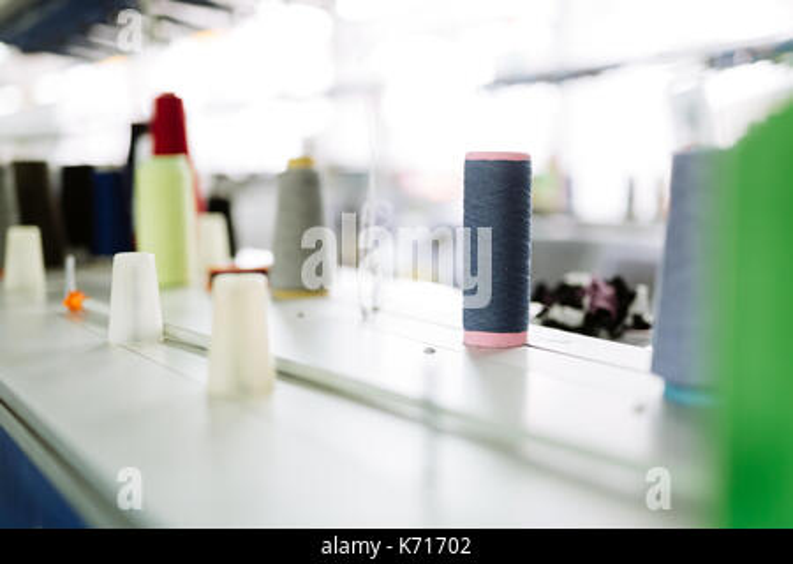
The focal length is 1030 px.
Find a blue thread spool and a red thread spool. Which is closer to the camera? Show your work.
Blue thread spool: at (684, 279), depth: about 68.0 cm
Red thread spool: at (173, 134), depth: about 116.4 cm
Comparison: 68.0 < 116.4
Closer to the camera: blue thread spool
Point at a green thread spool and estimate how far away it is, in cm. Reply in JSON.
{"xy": [168, 217], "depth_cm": 111.0}
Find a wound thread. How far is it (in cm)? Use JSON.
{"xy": [504, 251], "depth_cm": 81.3}
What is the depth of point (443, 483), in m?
0.616
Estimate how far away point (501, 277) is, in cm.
82.1
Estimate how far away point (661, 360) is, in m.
0.694
